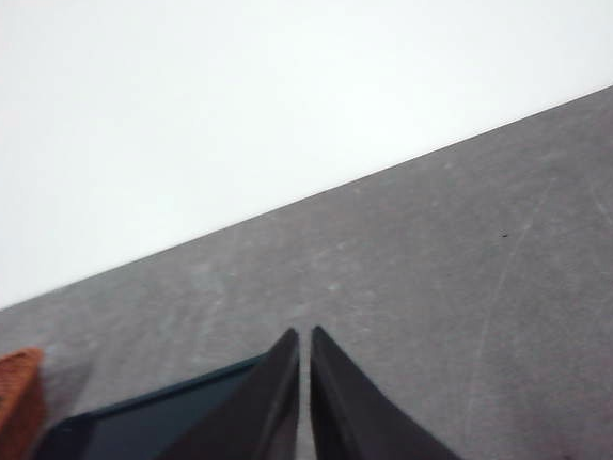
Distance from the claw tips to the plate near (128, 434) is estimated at 392 millimeters.
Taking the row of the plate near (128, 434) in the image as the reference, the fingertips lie above it.
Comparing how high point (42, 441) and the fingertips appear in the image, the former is lower.
